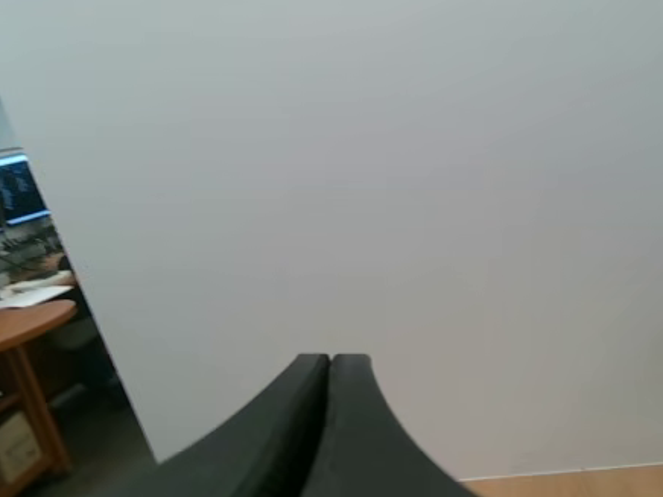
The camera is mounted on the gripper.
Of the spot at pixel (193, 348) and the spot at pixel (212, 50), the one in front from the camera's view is the spot at pixel (212, 50).
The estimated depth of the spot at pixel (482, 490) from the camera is 57 cm.
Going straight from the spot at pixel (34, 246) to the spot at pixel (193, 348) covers 250 cm.
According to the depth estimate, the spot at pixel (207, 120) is 52 cm from the camera.
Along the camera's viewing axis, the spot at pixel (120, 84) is 53 cm out.
